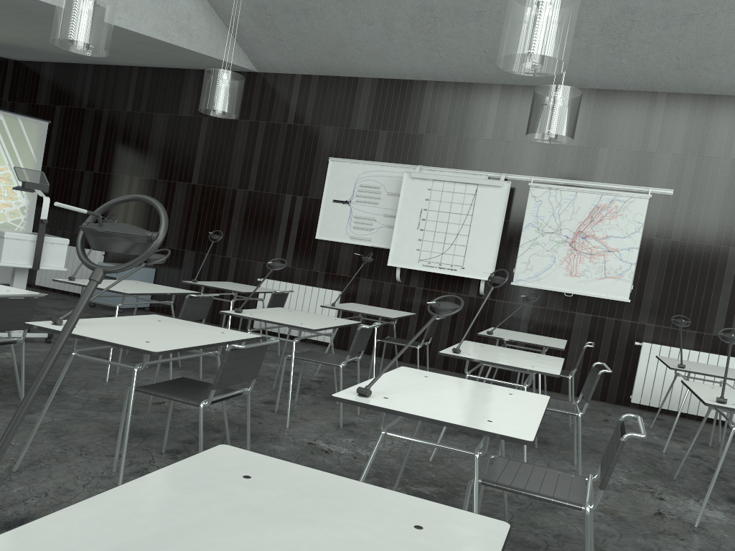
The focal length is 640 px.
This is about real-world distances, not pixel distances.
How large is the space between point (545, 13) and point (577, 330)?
426 cm

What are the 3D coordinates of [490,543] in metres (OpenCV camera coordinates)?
(0.23, 0.51, 1.21)

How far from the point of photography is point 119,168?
8.71 metres

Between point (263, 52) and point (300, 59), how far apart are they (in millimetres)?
466

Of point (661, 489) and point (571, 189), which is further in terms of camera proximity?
point (571, 189)

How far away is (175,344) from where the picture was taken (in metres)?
2.76

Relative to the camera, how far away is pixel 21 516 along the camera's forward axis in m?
2.40

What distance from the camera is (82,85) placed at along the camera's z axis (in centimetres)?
900

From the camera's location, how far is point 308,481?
54.5 inches

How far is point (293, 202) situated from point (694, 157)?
14.6 feet

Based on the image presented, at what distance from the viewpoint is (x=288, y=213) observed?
309 inches

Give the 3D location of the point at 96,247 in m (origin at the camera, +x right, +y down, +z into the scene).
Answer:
(-0.40, -0.04, 0.93)

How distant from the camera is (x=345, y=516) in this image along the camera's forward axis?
1.23 metres

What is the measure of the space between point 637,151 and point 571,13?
3848mm

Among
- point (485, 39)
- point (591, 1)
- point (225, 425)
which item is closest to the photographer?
point (225, 425)

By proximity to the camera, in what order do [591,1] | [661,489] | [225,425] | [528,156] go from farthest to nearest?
1. [528,156]
2. [591,1]
3. [661,489]
4. [225,425]

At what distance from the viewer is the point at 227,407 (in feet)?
14.2

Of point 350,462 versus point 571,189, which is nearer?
point 350,462

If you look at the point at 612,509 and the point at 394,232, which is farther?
the point at 394,232

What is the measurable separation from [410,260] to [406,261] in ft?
0.16

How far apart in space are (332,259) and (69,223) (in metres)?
4.02

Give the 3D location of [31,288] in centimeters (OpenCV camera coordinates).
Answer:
(-478, 19, 907)

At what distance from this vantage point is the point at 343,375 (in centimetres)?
603
